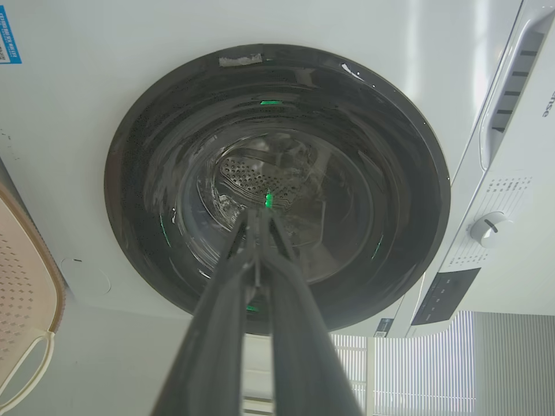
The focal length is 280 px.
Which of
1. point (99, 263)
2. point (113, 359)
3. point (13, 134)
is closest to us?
point (13, 134)

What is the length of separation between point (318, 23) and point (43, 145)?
44.6cm

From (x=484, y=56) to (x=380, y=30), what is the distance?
5.07 inches

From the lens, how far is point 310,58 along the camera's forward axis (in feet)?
0.978

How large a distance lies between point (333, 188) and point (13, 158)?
535mm

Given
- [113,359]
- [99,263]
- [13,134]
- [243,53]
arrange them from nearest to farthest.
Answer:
1. [243,53]
2. [13,134]
3. [99,263]
4. [113,359]

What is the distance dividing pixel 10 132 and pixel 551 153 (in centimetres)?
82.1

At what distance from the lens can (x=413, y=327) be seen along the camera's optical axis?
0.632 meters

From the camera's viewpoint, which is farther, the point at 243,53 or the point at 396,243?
the point at 396,243

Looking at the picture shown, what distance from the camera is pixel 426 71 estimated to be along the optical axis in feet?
1.078

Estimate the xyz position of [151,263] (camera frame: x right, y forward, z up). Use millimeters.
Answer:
(-219, 482, -96)

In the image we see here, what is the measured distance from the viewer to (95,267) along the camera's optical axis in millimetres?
556

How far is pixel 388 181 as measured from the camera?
14.92 inches

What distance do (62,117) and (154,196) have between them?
17.7 cm

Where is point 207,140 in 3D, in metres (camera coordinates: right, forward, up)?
(-0.097, 0.382, 0.093)

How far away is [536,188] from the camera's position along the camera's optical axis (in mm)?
467

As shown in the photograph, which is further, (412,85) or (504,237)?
(504,237)

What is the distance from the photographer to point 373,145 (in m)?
0.351

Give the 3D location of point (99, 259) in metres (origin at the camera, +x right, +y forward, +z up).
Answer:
(-0.353, 0.544, -0.103)

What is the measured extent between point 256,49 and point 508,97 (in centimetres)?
32.0

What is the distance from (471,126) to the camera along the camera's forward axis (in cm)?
37.4

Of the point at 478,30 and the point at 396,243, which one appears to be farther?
the point at 396,243

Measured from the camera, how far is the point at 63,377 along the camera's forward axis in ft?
2.047
